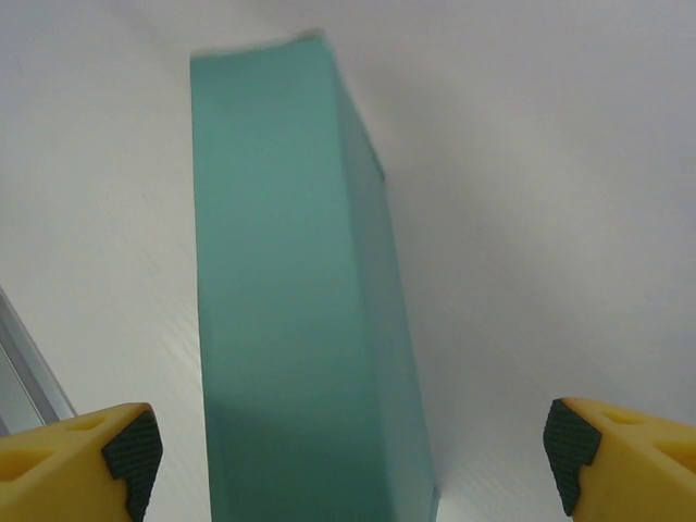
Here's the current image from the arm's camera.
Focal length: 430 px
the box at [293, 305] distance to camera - 9 cm
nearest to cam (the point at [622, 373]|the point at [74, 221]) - the point at [622, 373]
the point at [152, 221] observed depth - 25 cm
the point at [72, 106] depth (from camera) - 28 cm
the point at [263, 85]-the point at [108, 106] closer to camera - the point at [263, 85]
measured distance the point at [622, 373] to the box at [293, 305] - 15 cm
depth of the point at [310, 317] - 9 cm
